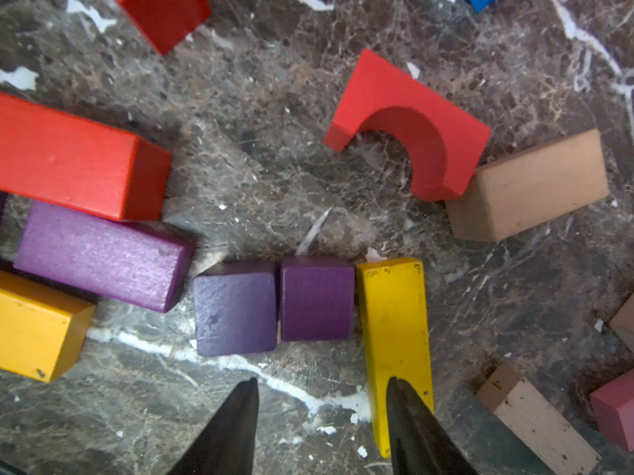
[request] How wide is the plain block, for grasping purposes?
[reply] Approximately 3.1 cm
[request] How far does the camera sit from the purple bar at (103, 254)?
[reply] Approximately 10.6 cm
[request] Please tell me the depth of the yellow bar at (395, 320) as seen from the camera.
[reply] Approximately 12.7 cm
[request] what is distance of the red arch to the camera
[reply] Approximately 11.5 cm
